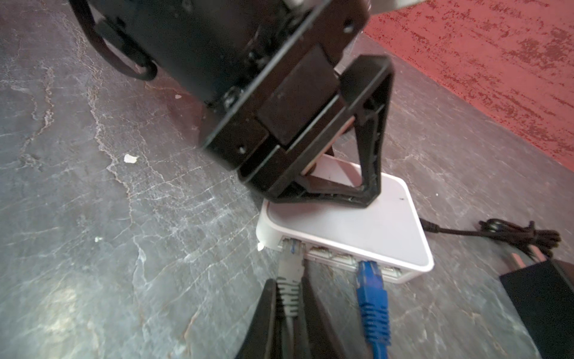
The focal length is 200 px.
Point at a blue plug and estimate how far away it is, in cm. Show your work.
Pixel: (371, 293)
Edge pixels: (360, 312), (387, 307)
Apparent size = √((387 - 360)² + (312 - 307)²) = 27 px
Actual size ≈ 1.4 cm
Depth = focal length × actual size / apparent size = 200 × 1.4 / 27 = 10.4 cm
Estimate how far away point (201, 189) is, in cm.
13.3
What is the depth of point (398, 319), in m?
0.113
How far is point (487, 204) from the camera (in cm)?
20.7
